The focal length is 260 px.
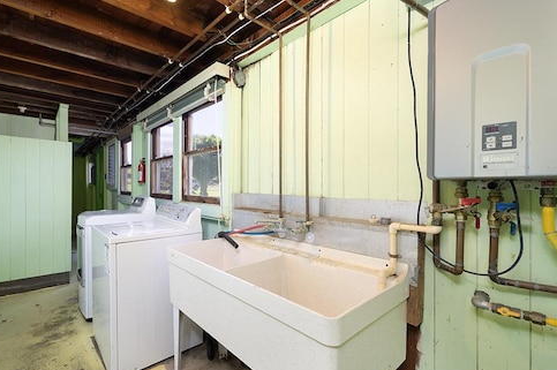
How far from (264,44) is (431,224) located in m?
1.60

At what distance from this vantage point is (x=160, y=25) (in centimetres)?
210

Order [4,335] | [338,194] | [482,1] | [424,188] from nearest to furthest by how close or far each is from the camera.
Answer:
[482,1]
[424,188]
[338,194]
[4,335]

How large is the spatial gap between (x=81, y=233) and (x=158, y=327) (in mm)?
1408

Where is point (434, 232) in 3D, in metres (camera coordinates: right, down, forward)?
(0.62, 0.20, 1.17)

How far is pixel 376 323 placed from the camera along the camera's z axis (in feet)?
3.47

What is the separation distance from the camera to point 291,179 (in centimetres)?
183

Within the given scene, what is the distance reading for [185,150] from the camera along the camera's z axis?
280 centimetres

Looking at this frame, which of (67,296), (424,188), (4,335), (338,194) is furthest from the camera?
(67,296)

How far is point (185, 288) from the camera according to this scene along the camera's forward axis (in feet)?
4.75

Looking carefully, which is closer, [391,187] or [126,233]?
[391,187]

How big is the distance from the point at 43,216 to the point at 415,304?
402 centimetres

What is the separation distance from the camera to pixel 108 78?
2.68 metres

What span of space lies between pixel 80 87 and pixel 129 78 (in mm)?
657

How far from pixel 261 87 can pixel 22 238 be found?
3.42 m

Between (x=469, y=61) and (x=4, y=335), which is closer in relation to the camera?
(x=469, y=61)

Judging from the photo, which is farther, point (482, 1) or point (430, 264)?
point (430, 264)

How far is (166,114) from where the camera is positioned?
117 inches

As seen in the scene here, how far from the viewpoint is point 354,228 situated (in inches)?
57.3

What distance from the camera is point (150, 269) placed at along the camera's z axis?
176cm

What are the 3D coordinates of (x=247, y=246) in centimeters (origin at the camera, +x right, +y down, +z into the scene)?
(-24, 43, 179)

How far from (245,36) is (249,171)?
1.11m

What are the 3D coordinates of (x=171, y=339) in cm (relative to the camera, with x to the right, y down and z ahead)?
(-84, 119, 187)
